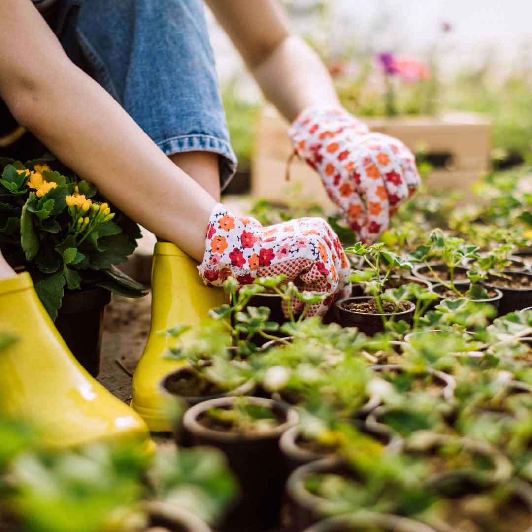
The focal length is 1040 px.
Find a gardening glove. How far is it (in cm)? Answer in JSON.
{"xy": [275, 254], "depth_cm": 117.7}
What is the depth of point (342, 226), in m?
1.444
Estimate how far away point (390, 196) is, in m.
1.377
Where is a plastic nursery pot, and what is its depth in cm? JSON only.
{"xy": [317, 451], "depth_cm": 88.6}
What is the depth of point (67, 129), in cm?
114.7
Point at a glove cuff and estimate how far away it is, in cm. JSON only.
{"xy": [230, 248], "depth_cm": 117.0}
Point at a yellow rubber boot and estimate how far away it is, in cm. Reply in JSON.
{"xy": [166, 314], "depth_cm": 120.6}
